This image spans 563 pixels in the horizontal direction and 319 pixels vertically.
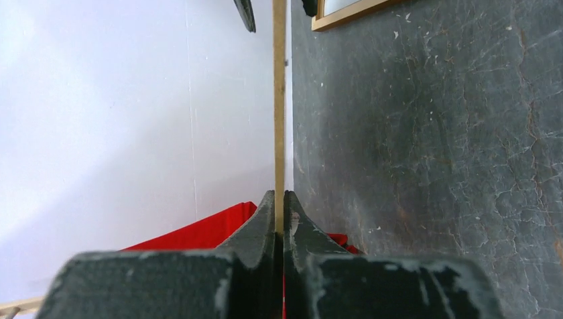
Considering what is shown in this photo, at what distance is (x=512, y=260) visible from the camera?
0.829 ft

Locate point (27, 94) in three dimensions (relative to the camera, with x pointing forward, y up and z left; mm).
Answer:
(555, 124, 486)

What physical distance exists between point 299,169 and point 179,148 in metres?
0.28

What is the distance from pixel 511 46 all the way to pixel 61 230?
2.559 feet

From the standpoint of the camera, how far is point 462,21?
0.28m

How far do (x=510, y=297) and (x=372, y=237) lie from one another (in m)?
0.19

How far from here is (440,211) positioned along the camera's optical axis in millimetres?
320

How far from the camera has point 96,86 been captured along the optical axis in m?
0.59

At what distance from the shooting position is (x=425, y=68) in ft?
1.08

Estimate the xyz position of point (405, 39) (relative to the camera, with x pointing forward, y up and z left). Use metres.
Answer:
(0.355, 0.148, -0.153)

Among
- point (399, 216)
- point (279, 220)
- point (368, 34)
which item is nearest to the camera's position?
point (279, 220)

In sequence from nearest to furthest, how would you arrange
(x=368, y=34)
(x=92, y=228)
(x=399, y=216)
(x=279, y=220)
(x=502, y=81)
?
(x=279, y=220), (x=502, y=81), (x=399, y=216), (x=368, y=34), (x=92, y=228)

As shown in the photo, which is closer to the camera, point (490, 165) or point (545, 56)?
point (545, 56)

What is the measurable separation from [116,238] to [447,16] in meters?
0.71

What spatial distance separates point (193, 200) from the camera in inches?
26.76

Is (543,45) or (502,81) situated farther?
(502,81)

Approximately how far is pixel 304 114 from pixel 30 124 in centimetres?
54.3

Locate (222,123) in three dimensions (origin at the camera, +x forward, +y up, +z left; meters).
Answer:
(0.682, 0.084, 0.139)

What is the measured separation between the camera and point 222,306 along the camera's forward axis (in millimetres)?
30

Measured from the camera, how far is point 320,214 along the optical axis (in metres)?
0.59

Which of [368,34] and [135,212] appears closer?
[368,34]

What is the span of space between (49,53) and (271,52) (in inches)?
17.76

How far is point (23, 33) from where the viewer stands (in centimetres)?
54.3
